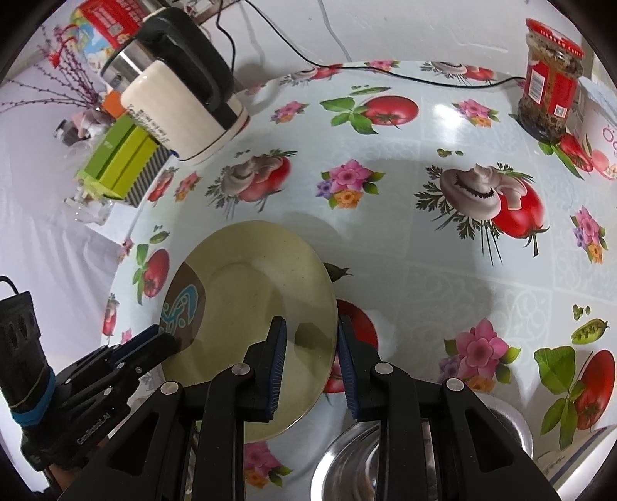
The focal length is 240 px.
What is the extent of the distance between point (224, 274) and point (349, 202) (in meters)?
0.114

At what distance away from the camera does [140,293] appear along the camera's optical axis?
0.877ft

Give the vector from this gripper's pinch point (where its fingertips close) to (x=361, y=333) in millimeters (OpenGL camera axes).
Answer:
(34, -11, -22)

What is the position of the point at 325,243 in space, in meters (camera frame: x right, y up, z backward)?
(0.014, 0.015, -0.185)

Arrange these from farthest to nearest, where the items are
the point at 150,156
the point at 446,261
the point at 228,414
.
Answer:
1. the point at 150,156
2. the point at 446,261
3. the point at 228,414

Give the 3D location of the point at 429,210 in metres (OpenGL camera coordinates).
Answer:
(0.093, 0.040, -0.162)

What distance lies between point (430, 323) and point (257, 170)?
22.9 centimetres

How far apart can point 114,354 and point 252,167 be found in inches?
9.49

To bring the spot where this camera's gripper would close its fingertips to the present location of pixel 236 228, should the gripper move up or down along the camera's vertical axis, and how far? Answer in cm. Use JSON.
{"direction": "up", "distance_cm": 6.1}

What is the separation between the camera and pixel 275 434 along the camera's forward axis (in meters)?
0.108

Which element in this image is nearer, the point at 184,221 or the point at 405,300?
the point at 405,300

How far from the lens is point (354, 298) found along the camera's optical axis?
0.529 feet

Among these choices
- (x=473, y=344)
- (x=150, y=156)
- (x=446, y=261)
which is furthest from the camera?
(x=150, y=156)

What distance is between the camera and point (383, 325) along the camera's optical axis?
0.483 feet

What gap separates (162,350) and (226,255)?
8.8cm

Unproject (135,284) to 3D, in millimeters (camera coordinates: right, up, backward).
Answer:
(-254, -32, -282)

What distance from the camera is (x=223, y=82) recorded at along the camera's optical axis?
0.207 m

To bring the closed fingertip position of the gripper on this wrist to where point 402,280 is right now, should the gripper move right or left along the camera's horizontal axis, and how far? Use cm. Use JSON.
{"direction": "right", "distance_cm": 6.3}

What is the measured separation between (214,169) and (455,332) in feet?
1.076

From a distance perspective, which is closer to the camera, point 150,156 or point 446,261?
point 446,261

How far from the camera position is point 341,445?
9.4 cm

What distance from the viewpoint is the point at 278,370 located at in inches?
3.59

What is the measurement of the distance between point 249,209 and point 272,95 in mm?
244

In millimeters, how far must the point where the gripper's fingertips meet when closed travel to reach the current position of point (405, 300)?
67

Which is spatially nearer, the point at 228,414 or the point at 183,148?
the point at 228,414

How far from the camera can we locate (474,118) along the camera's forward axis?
0.172 m

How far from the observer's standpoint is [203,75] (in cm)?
21.8
